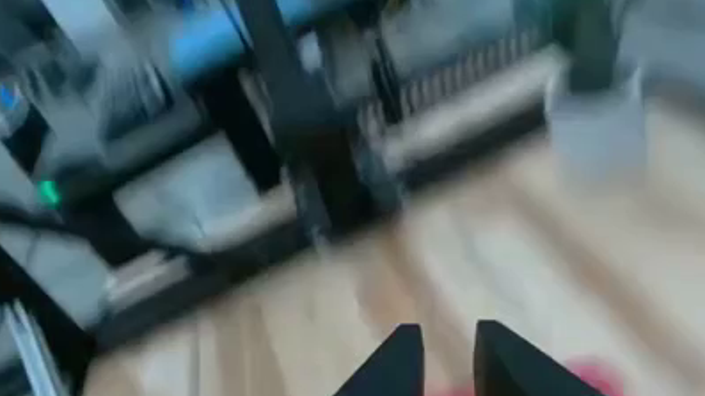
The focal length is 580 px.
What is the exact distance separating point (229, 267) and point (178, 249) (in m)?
0.072

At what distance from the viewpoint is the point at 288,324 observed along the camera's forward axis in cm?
61.8

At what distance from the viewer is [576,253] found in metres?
0.540

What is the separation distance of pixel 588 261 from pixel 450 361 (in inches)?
6.50

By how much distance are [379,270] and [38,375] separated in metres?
0.385

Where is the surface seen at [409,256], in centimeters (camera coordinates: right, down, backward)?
(6.4, 6.6, -63.6)

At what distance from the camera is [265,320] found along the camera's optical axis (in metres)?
0.641

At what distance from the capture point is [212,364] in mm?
610

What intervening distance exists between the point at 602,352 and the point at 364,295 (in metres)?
0.253

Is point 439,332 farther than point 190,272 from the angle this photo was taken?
No

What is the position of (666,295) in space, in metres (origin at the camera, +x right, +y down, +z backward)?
(0.262, 0.081, -0.458)

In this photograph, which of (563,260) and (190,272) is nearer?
(563,260)

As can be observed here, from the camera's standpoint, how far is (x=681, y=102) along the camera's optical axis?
0.685 metres

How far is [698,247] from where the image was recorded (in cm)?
48.7

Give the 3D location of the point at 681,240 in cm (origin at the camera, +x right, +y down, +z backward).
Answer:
(29.8, 3.8, -50.1)

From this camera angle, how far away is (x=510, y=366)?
0.080m

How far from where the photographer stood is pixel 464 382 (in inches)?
18.06

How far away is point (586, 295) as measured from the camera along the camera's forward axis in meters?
0.491

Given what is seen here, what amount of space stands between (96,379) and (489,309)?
0.472m

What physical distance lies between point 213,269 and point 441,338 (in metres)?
0.350
